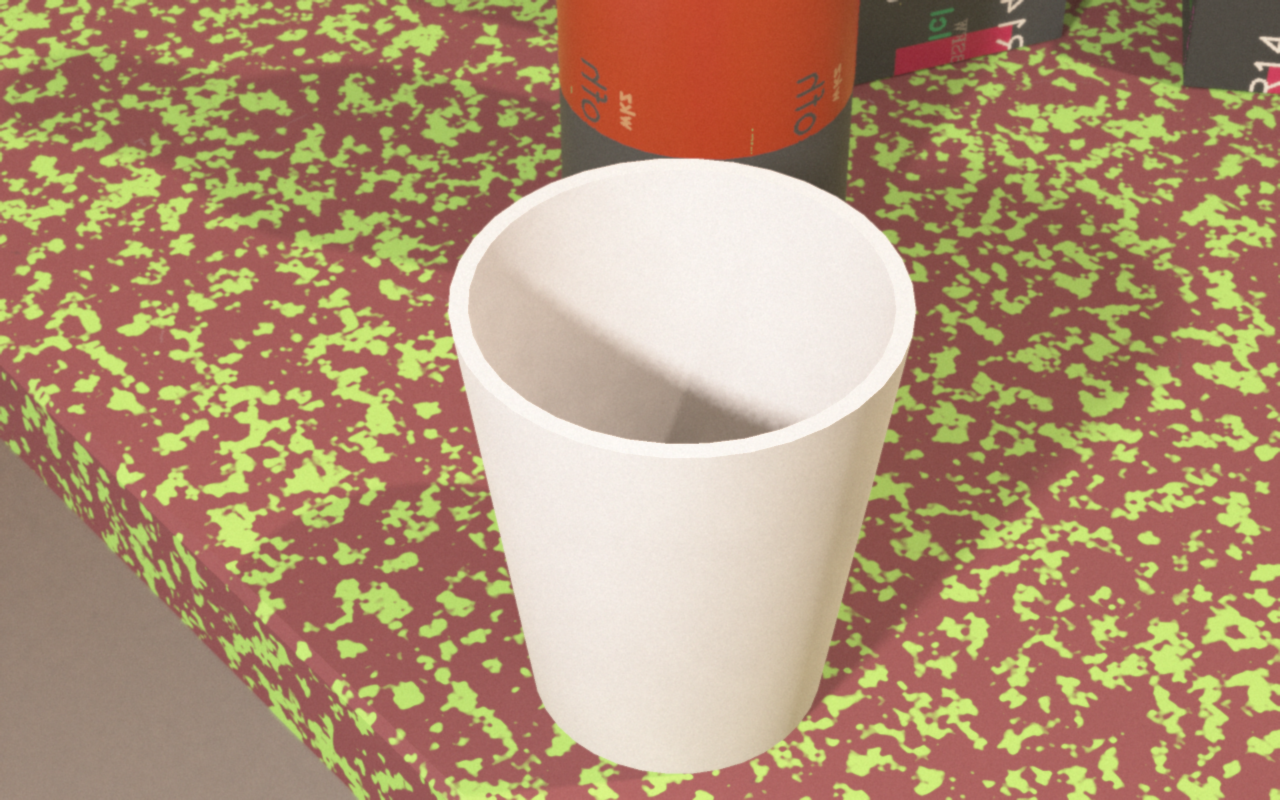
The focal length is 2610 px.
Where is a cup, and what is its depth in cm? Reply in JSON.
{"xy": [680, 346], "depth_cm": 45.2}
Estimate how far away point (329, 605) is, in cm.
47.4
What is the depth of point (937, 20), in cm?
59.1
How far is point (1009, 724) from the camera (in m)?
0.453
